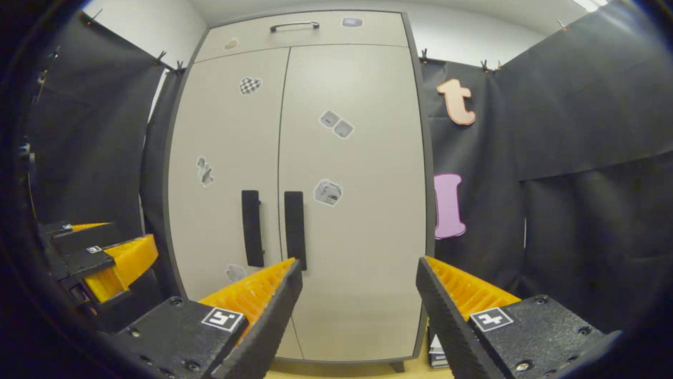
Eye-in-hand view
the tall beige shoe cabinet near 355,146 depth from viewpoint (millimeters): 380
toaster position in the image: toaster not found
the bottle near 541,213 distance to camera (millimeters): no bottle visible
